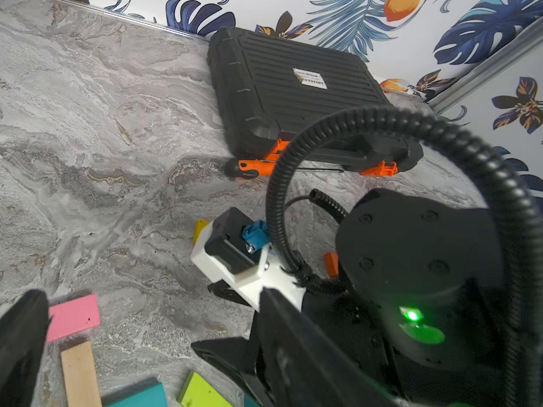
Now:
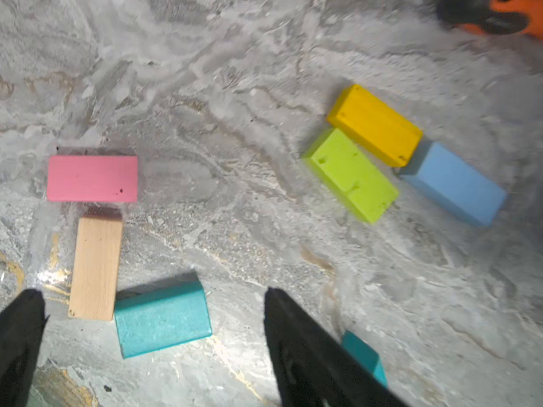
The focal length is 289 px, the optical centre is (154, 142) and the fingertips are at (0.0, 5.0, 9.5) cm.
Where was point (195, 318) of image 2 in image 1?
[157, 402]
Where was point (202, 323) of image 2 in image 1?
[162, 403]
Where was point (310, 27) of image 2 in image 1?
[171, 193]
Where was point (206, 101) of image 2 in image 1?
[127, 248]
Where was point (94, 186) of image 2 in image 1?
[70, 322]
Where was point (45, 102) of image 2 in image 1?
[26, 277]
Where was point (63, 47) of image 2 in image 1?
[35, 237]
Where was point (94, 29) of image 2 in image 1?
[53, 222]
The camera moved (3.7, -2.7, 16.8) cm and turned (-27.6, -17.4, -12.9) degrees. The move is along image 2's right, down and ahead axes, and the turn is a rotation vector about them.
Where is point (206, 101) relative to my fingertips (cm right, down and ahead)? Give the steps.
In image 1: (127, 248)
Lens distortion: small
Corrected for the turn = (127, 248) rotated by (27.6, 17.4, 12.9) degrees = (209, 106)
Shift in y = 106 − 101 = 5 px, too small to triangulate
Estimated depth ≈ 22.2 cm
Right of the camera = (x − centre x) × depth / focal length = (206 − 154) × 22.2 / 289 = 4.0 cm
Down from the camera = (y − centre y) × depth / focal length = (101 − 142) × 22.2 / 289 = -3.1 cm
From the fingertips = (right, down, depth) − fingertips = (4.0, -3.1, 22.2) − (0.0, 5.0, 9.5) = (4.0, -8.1, 12.7) cm
Would closing now pinch that exact spot? no
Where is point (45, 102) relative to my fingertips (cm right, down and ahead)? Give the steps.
In image 1: (26, 277)
Lens distortion: small
Corrected for the turn = (26, 277) rotated by (27.6, 17.4, 12.9) degrees = (119, 107)
Shift in x = 119 − 45 = 74 px
Pixels from centre = 119 − 154 = -35 px
Depth = (focal length × move right − pixels from centre × move ahead) / shift = (289 × 3.7 − (-35) × 16.8) / 74 = (1069.3 − (-588)) / 74 = 1657.3 / 74 = 22.4 cm
Right of the camera ≈ -8.5 cm
Down from the camera ≈ -2.9 cm
From the fingertips = (right, down, depth) − fingertips = (-8.5, -2.9, 22.4) − (0.0, 5.0, 9.5) = (-8.5, -7.9, 12.9) cm
Would closing now pinch that exact spot? no
